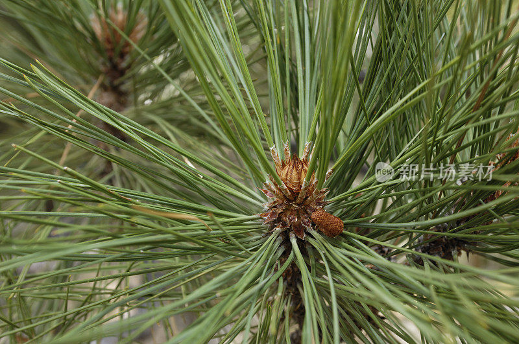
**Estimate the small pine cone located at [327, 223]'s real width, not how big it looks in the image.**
0.8 cm.

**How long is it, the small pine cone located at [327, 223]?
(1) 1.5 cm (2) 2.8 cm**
1

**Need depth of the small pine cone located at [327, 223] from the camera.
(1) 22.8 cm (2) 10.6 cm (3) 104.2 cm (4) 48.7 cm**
1

